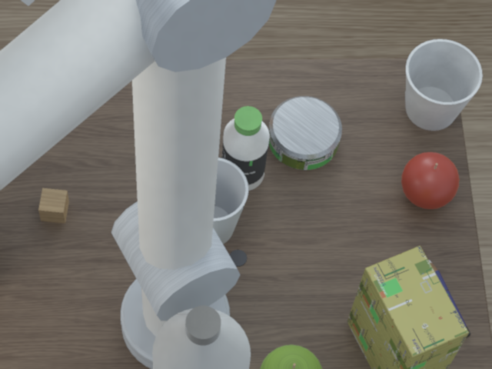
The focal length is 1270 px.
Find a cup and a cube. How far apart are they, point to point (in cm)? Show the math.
Cup: pixel (440, 81), depth ≈ 153.7 cm
Cube: pixel (54, 205), depth ≈ 142.3 cm
Difference across the image ≈ 47.3 cm
Depth difference = 153.7 - 142.3 = 11.4 cm
Straight-line distance = √(difference across the image² + depth difference²) = √(47.3² + 11.4²) = 48.7 cm
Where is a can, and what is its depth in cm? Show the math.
Position in the image: (304, 132)
Edge pixels: (305, 96), (305, 169)
Size in pixels = 169 - 96 = 73 px
Real size ≈ 8.8 cm
Depth = focal length × real size / size in pixels = 1270 × 8.8 / 73 = 153.1 cm
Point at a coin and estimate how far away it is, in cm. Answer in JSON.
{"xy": [238, 257], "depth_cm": 143.3}
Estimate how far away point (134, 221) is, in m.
1.200
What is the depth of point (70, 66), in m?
0.796
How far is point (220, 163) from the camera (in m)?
1.389
